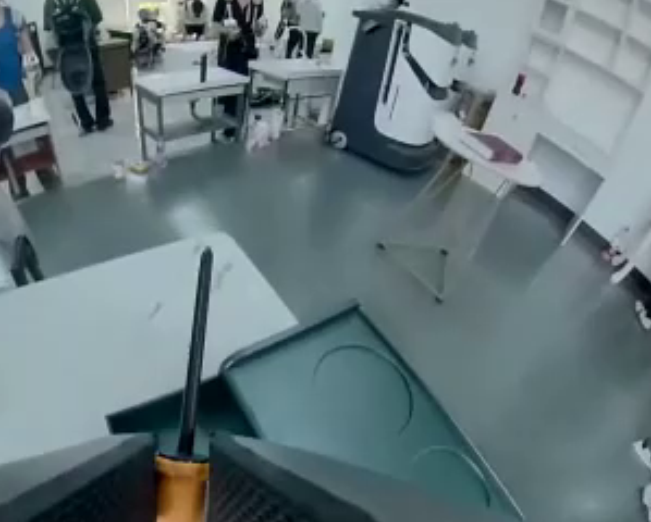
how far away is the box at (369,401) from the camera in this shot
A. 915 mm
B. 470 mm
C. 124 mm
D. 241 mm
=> D.
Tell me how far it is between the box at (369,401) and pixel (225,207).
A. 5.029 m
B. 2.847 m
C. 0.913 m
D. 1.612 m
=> D.
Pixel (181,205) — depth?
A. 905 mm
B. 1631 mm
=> B.
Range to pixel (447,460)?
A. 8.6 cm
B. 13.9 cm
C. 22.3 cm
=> C.
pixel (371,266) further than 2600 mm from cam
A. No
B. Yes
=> A.
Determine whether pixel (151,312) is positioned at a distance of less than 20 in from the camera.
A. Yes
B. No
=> A.
